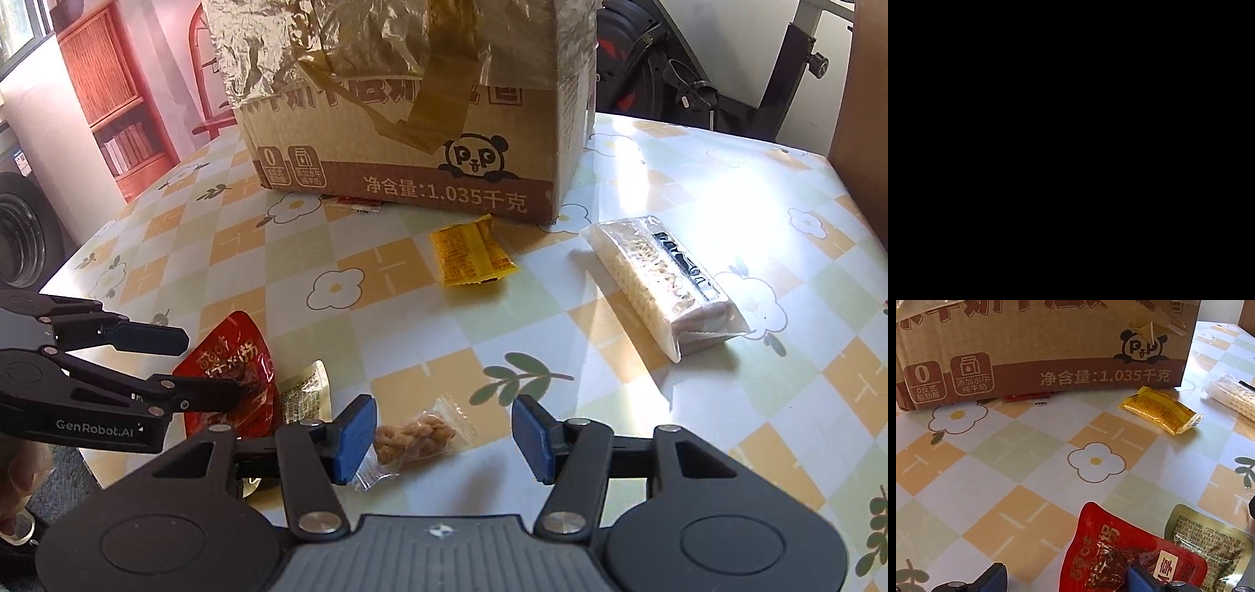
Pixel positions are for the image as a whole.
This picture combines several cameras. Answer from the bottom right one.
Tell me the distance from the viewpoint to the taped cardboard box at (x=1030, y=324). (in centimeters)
Its depth is about 23.7 centimeters.
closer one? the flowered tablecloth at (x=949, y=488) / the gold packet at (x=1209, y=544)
Should be the gold packet.
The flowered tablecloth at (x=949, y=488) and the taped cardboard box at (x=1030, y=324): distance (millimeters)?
Roughly 144 millimeters.
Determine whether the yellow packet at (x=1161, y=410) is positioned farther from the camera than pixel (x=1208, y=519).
Yes
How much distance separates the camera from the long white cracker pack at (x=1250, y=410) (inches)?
10.9 inches from the camera.
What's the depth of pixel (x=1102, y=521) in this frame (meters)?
It's 0.144 meters away.
